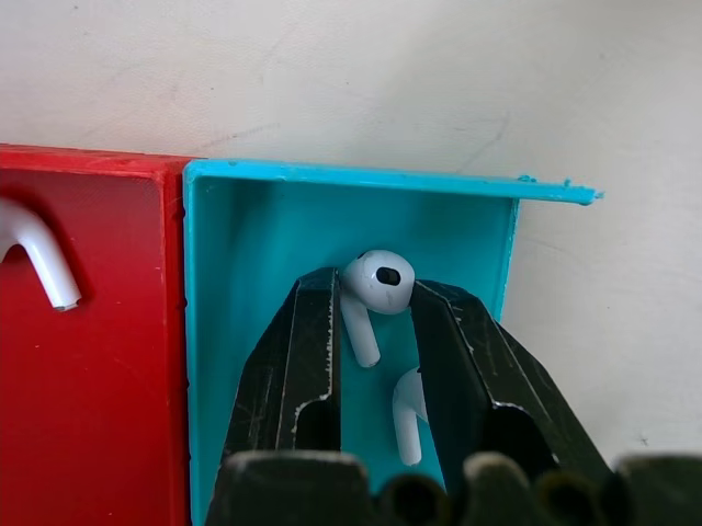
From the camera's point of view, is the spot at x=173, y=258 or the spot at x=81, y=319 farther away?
the spot at x=81, y=319
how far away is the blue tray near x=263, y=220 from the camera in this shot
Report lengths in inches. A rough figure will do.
4 inches
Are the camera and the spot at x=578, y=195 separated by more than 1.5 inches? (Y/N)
Y
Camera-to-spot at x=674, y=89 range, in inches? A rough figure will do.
4 inches
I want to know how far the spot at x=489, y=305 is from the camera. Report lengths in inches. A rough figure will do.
4 inches
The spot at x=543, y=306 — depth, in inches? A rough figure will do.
4 inches
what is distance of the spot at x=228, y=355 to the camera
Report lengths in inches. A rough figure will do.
4 inches
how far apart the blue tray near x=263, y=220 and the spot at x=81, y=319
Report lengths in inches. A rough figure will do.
2 inches
